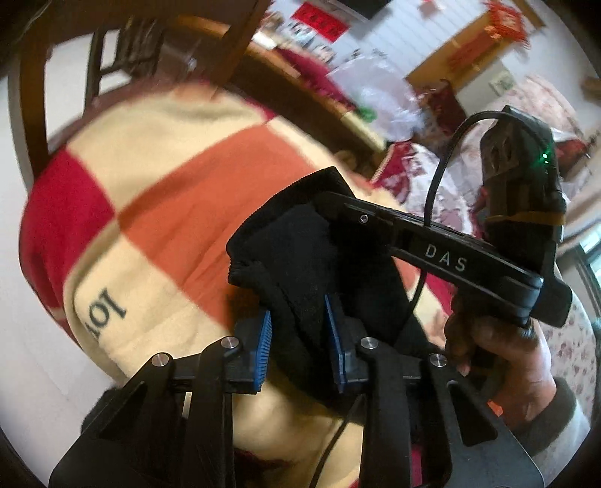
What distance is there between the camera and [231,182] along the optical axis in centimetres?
22.3

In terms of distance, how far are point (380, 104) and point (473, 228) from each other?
0.536m

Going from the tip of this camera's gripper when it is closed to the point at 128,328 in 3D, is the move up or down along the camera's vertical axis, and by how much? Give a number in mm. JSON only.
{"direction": "down", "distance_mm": 21}

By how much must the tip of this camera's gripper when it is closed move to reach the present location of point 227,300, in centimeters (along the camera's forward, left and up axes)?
(3.7, 5.3, -0.8)

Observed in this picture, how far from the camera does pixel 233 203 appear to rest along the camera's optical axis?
21.4cm

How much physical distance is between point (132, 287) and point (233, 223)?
0.350 feet

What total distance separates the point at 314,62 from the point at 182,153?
2.807 feet

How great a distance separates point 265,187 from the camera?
248 millimetres

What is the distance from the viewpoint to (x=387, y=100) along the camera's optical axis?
0.642m

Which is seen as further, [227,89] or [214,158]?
[227,89]

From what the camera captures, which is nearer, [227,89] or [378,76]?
[378,76]

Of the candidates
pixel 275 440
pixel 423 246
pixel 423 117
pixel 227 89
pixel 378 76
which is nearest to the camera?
pixel 423 246

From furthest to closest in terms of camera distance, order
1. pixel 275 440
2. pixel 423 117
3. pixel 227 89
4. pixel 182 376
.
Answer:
pixel 423 117
pixel 227 89
pixel 275 440
pixel 182 376

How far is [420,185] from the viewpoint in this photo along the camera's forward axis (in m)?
0.517

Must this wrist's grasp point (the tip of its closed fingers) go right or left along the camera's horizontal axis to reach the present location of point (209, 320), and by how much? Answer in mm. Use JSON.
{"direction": "left", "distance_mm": 63}

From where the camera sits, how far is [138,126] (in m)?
0.154

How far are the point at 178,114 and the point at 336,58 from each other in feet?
6.403

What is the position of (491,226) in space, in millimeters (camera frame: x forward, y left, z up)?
(88, -102, 10)

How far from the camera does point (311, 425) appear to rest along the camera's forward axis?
14.3cm

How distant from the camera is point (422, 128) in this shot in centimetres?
121.9

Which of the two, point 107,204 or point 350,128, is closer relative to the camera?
point 107,204

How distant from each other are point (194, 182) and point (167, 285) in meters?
0.101

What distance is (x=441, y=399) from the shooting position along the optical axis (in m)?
0.047

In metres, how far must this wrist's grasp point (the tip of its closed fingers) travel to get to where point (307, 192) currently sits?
0.078

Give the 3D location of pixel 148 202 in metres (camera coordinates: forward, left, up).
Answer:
(0.158, 0.121, 0.035)

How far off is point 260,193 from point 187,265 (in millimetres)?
115

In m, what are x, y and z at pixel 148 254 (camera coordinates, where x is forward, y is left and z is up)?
(0.145, 0.110, -0.007)
